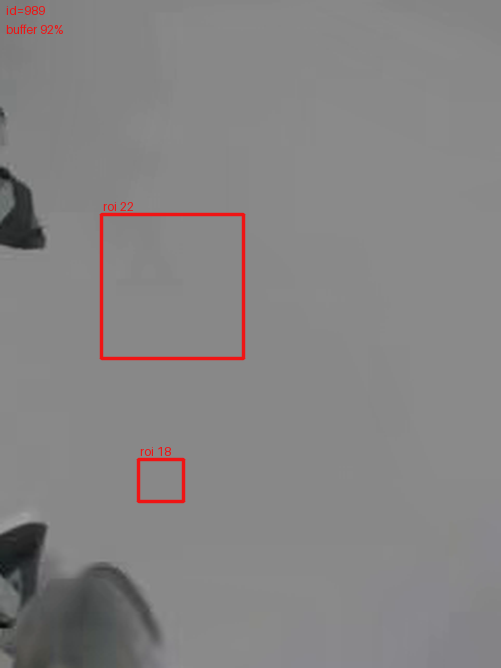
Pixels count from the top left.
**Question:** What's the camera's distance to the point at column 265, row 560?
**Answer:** roughly 61.5 centimetres

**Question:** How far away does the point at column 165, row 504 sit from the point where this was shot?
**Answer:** roughly 61.4 centimetres

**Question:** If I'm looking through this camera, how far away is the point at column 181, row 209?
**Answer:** roughly 61.6 centimetres

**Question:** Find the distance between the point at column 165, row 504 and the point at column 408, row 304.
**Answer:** roughly 28.2 centimetres

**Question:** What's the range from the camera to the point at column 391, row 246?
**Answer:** roughly 61.9 centimetres

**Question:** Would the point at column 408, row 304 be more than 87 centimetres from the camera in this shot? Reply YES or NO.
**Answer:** NO

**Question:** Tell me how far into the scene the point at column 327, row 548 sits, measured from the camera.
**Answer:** roughly 61.6 centimetres

